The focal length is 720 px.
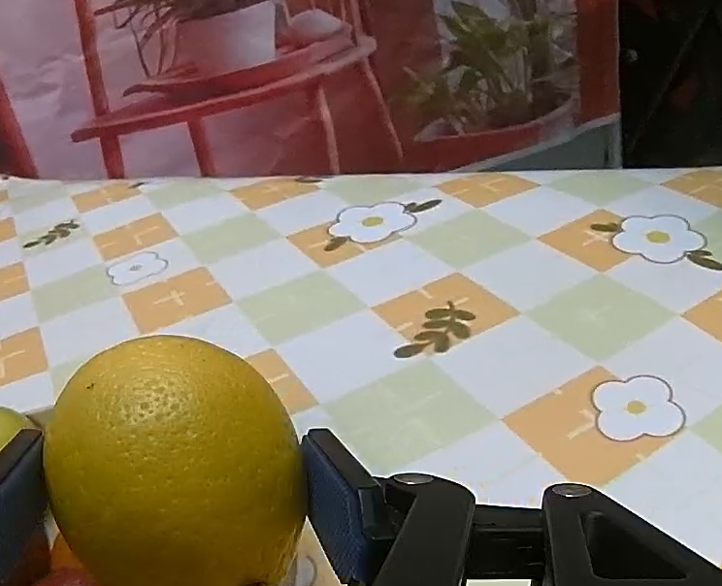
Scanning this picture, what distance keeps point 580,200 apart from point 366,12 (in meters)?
0.69

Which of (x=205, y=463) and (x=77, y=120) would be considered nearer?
(x=205, y=463)

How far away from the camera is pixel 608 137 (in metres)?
1.33

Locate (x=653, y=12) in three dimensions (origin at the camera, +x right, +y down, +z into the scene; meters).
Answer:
(0.575, -0.503, 1.210)

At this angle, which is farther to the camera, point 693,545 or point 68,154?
point 68,154

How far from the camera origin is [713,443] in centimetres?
25.9

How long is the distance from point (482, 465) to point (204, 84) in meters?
0.82

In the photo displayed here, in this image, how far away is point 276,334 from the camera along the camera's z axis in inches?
14.74

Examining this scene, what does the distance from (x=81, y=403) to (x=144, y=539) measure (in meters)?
0.03

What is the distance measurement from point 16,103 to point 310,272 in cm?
64.2

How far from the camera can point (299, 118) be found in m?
1.05

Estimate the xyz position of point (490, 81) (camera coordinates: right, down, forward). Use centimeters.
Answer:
(22.8, -34.4, 116.8)

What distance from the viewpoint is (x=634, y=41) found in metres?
1.28

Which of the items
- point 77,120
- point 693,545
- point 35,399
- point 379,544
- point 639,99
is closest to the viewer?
point 379,544

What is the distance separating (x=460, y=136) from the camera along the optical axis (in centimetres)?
118.5

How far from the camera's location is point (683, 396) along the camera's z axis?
0.28 metres

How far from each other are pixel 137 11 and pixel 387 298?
0.69m

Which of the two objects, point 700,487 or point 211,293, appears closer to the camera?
point 700,487

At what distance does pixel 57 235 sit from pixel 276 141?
0.56m

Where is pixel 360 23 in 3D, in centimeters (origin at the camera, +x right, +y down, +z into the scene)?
(1.2, -39.6, 103.0)

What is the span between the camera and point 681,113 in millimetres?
1261

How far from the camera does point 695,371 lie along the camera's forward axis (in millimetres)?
297

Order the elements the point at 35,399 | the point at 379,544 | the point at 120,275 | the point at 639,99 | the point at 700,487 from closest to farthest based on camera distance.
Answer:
the point at 379,544 → the point at 700,487 → the point at 35,399 → the point at 120,275 → the point at 639,99
